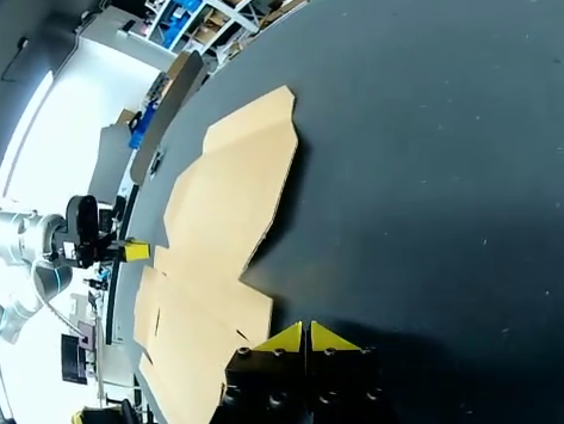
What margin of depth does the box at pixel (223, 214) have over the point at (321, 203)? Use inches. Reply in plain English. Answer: About 3.3 inches further away.
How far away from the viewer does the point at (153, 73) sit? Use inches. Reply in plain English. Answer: Maybe 112.5 inches.
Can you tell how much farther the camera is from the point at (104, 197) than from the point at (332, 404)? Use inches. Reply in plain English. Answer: The point at (104, 197) sits 96.7 inches further back.
